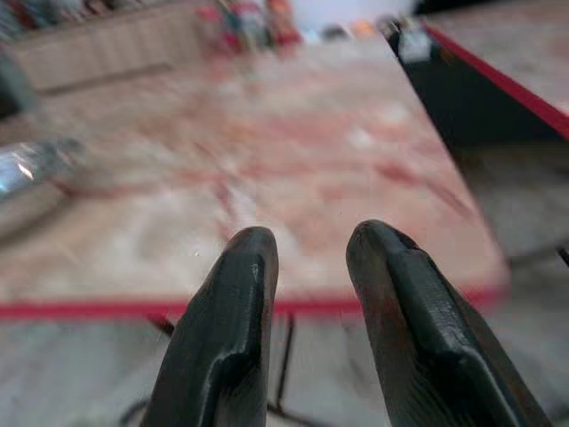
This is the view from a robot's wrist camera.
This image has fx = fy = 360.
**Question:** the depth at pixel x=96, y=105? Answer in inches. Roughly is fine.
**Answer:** 32in

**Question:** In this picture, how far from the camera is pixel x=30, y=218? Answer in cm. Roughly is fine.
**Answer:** 31cm

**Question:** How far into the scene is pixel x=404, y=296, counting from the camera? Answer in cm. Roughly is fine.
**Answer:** 7cm

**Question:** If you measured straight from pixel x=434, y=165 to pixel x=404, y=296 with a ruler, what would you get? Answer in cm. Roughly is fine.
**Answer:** 25cm

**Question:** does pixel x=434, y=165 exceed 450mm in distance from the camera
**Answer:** No

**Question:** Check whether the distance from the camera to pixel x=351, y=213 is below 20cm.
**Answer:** No

